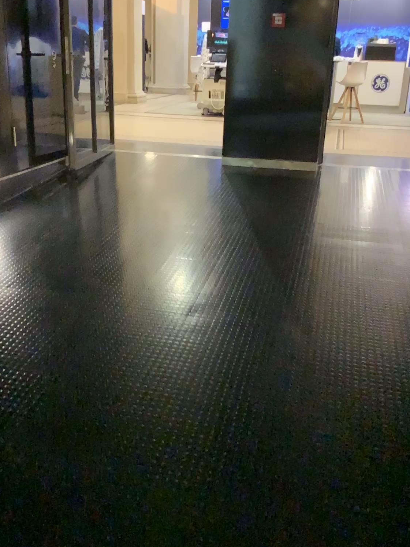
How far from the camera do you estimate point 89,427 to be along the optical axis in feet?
7.48

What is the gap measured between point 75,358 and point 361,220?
267 cm

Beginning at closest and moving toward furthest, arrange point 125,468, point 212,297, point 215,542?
1. point 215,542
2. point 125,468
3. point 212,297

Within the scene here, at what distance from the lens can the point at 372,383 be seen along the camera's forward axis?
102 inches

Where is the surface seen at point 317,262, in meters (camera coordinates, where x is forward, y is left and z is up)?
(3.77, -0.72, 0.07)

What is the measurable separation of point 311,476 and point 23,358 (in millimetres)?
1399

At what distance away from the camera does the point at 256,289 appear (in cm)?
341

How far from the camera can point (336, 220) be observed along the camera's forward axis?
451 cm

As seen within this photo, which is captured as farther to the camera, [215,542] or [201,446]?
[201,446]

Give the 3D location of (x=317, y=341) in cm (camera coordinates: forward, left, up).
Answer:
(290, -55, -33)

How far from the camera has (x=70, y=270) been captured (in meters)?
3.60

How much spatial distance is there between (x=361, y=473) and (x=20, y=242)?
2783 millimetres

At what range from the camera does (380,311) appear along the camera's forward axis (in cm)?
319

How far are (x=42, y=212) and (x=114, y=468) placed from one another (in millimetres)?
2888

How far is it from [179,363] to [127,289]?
82 centimetres

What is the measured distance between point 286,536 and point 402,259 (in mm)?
2450

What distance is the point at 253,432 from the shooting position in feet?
7.48

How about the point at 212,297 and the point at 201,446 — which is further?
the point at 212,297

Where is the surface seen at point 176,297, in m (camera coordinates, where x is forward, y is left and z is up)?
(3.30, 0.16, -0.14)

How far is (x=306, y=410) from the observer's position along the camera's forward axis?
94.9 inches

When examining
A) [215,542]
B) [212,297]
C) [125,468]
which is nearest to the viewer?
[215,542]

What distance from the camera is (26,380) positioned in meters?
2.54
